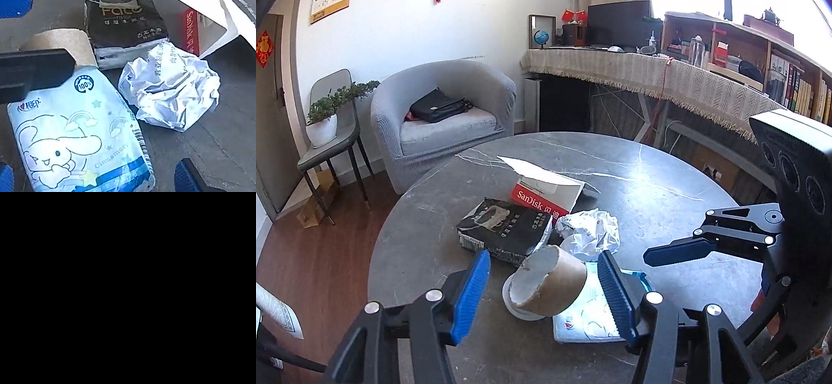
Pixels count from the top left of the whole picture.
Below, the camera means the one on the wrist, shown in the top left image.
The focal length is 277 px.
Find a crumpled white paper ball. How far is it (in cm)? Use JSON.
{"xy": [172, 92], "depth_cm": 13.8}
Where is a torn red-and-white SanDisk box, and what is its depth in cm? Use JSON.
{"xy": [202, 24], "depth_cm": 19.0}
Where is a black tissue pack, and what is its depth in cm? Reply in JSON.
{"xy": [126, 20], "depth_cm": 19.9}
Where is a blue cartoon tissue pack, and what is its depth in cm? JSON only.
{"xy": [81, 146], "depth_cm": 13.3}
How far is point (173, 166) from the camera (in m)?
0.141
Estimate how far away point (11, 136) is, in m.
0.165
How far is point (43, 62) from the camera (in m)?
0.108
